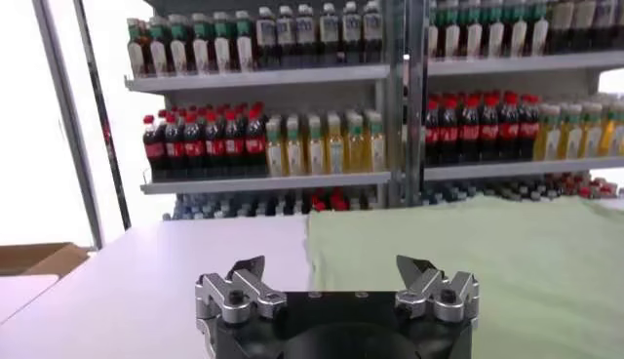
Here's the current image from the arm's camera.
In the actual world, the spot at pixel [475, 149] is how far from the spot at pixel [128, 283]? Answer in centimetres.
112.4 cm
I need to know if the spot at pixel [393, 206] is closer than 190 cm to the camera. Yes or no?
yes
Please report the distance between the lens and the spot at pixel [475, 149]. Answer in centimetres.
114.5 cm
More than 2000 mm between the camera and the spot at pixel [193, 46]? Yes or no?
no
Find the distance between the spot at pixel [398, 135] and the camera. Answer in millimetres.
1050 mm
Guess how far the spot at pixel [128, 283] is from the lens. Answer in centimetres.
43.1 cm
